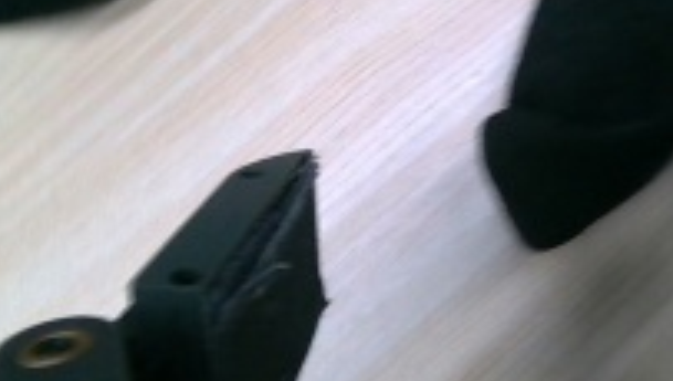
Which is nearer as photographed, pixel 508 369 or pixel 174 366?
pixel 174 366

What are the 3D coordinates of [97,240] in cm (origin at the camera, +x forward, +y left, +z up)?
(17.1, 5.1, -1.1)

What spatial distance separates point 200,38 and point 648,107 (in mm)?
109

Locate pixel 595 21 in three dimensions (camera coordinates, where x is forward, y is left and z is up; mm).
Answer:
(126, -48, 31)

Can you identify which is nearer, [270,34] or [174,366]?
[174,366]

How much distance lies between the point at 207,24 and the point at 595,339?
118mm

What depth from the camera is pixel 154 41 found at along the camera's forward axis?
7.36 inches

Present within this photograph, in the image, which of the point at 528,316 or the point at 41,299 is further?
the point at 41,299

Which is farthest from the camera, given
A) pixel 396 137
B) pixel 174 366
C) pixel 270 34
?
pixel 270 34

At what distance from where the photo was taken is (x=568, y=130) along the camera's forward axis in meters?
0.121

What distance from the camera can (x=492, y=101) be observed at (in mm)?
152

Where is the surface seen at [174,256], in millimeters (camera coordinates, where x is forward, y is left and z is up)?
(78, 16, -7)

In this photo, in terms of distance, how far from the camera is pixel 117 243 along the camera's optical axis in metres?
0.169

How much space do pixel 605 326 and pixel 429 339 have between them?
0.034 meters

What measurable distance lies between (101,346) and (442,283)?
82 millimetres

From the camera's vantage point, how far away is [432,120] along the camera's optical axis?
0.508 ft

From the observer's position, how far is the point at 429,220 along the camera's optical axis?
147 millimetres

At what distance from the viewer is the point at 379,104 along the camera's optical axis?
0.526 feet

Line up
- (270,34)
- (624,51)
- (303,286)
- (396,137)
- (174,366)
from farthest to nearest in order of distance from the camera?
(270,34)
(396,137)
(624,51)
(303,286)
(174,366)

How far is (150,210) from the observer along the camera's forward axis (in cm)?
16.9

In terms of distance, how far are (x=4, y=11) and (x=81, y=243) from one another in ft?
0.238

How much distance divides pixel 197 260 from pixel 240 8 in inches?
4.66

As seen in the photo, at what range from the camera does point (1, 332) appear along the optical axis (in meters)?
0.170
